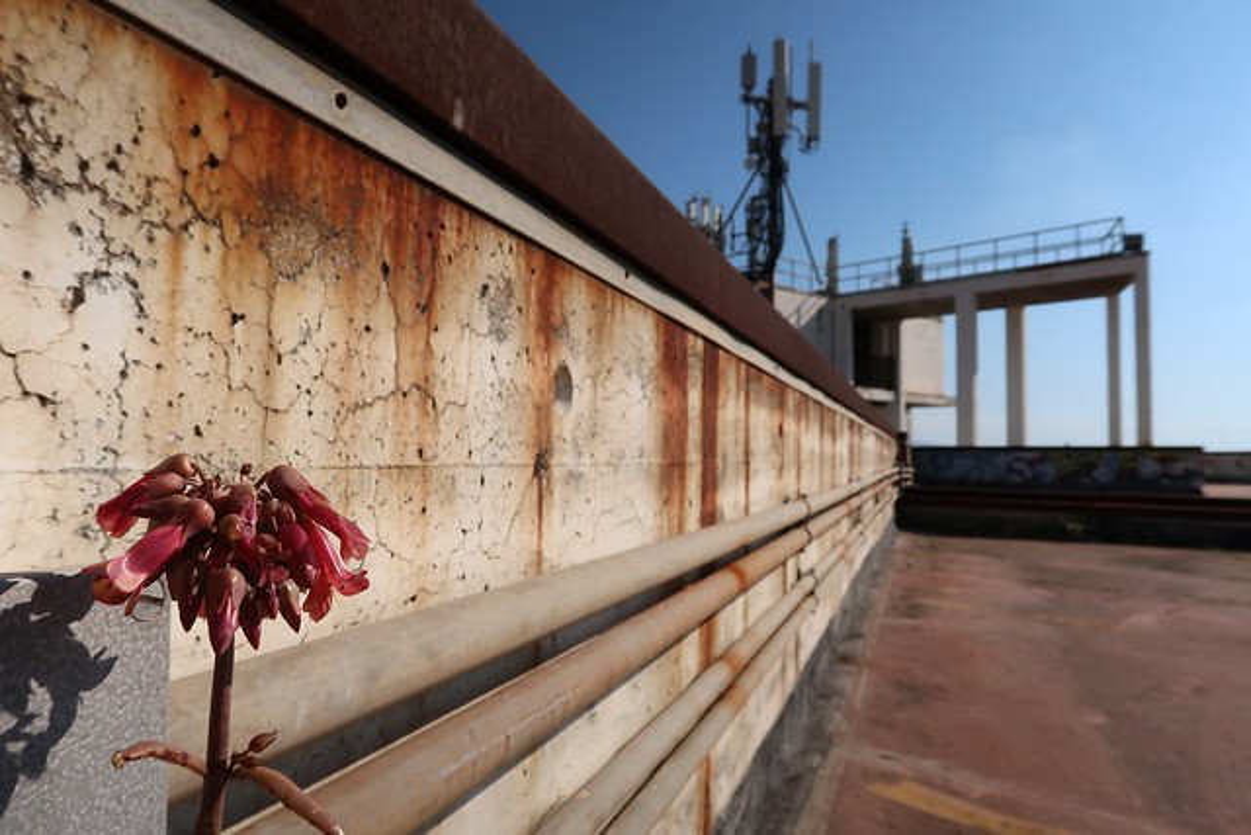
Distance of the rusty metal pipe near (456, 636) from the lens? 186 cm
